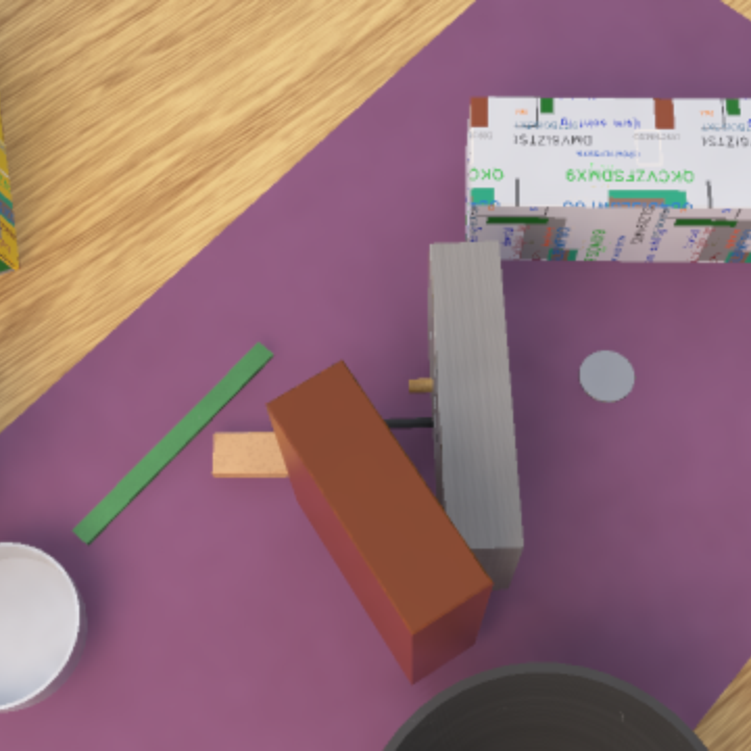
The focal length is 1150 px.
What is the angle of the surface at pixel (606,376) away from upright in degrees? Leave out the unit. 90
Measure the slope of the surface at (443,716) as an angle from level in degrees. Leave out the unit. 64
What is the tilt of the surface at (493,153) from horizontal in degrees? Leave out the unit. 0
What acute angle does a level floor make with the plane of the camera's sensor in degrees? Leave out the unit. 23
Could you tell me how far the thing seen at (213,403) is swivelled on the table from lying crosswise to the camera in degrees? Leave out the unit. 49
